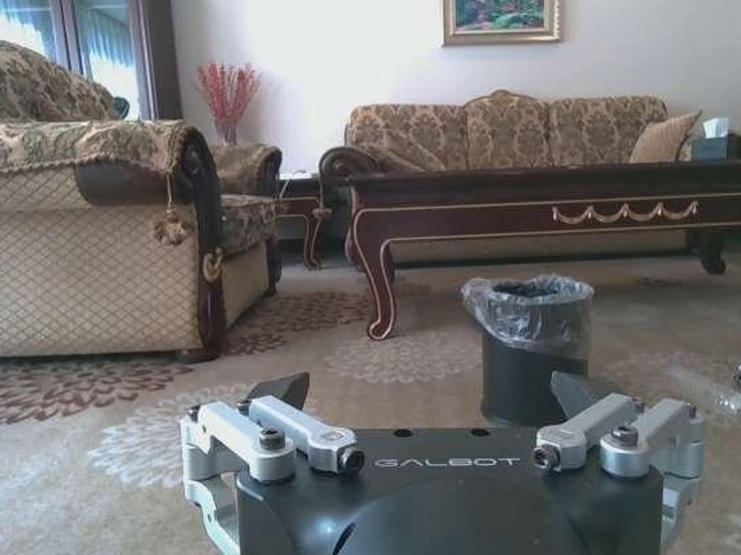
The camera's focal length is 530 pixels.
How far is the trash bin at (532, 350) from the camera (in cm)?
102.5
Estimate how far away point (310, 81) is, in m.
3.562
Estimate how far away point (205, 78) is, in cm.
330.1
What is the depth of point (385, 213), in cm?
158.3
